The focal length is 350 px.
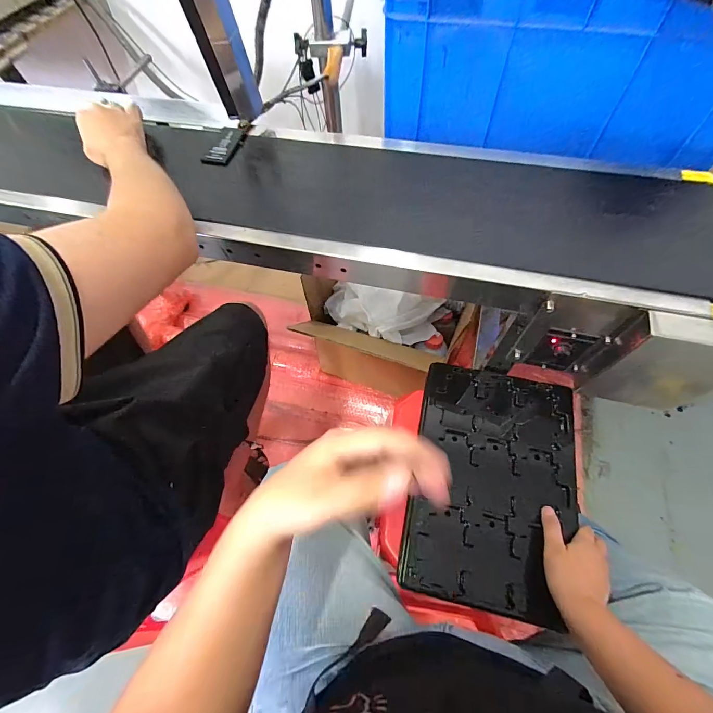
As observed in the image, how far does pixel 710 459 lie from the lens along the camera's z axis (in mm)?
1055

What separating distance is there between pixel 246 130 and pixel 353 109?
0.681m

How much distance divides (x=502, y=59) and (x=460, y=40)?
0.231ft

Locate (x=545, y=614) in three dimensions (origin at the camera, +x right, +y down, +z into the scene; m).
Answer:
(0.235, 0.321, 0.433)

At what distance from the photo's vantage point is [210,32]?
1.414ft

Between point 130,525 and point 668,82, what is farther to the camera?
point 668,82

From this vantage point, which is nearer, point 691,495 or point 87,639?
point 87,639

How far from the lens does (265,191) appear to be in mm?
711

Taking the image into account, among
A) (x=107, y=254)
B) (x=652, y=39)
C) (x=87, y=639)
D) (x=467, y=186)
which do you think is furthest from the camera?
(x=467, y=186)

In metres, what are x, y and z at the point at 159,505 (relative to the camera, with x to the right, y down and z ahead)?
(-0.256, 0.194, 0.452)

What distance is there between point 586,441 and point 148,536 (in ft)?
3.667

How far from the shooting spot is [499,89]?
0.562m

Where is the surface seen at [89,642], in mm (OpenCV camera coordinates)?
(-278, 298, 362)

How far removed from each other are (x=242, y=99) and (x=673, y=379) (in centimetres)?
132.9

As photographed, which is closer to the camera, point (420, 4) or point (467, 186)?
point (420, 4)

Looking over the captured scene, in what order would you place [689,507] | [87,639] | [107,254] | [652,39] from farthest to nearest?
[689,507], [652,39], [87,639], [107,254]

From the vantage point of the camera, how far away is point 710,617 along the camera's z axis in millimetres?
437

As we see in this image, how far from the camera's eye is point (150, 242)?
32.3 cm

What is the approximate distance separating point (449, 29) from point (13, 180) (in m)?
0.863

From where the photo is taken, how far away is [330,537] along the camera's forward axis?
43.7cm

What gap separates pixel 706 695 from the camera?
0.959ft

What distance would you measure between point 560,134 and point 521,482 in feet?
1.906

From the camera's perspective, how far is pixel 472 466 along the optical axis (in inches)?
20.84
